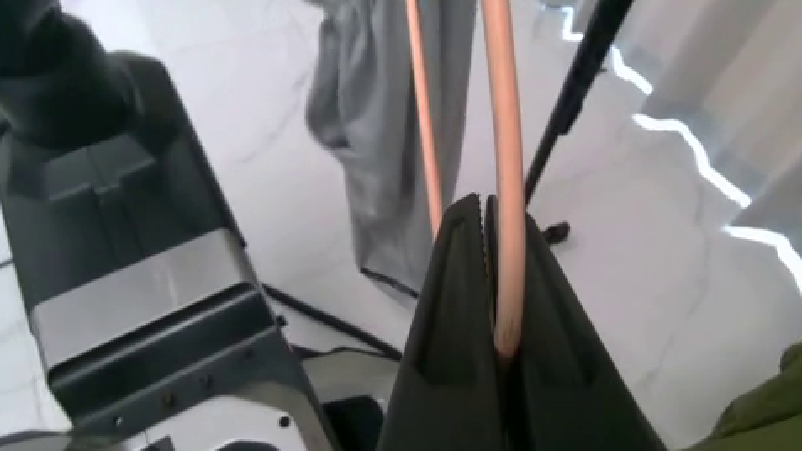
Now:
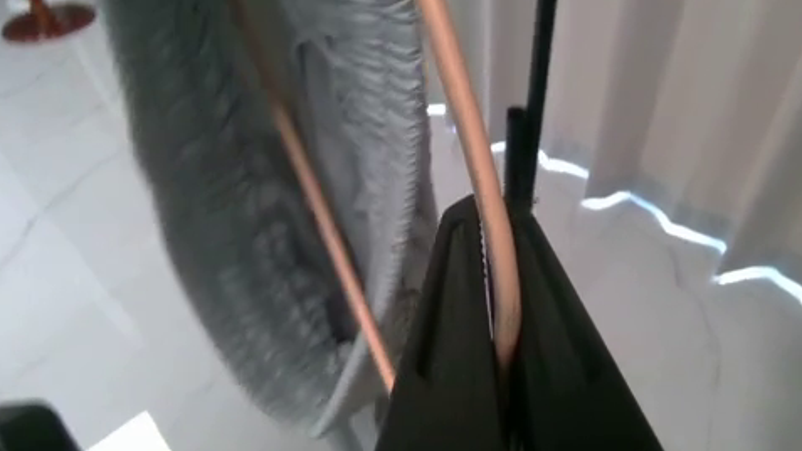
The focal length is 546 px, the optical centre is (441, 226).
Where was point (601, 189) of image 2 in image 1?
[657, 110]
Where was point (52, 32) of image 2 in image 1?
out of view
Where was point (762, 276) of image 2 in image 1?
[769, 243]
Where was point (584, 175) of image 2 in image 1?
[646, 92]
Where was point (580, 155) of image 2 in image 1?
[652, 72]
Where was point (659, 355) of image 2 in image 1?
[650, 273]
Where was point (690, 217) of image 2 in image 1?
[728, 165]
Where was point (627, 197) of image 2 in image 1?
[678, 129]
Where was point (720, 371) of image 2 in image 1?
[698, 304]
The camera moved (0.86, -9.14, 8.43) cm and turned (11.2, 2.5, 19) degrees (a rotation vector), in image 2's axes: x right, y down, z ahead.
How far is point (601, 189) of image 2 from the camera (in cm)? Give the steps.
Match in image 1: (657, 110)
Lens distortion: small
Corrected for the turn = (657, 110) rotated by (-11.2, -2.5, -19) degrees = (594, 161)
Shift in y = 161 - 189 = -28 px
Pixels from centre = 161 - 226 = -65 px
Depth = (focal length * move down - pixels from centre * move ahead) / shift = (546 * (-9.14) - (-65) * 8.43) / (-28) = (-4990.44 - (-547.95)) / (-28) = -4442.49 / (-28) = 158.7 cm
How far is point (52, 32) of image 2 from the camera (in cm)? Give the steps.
Match in image 1: out of view, so can't triangulate
Depth ~ 244.8 cm
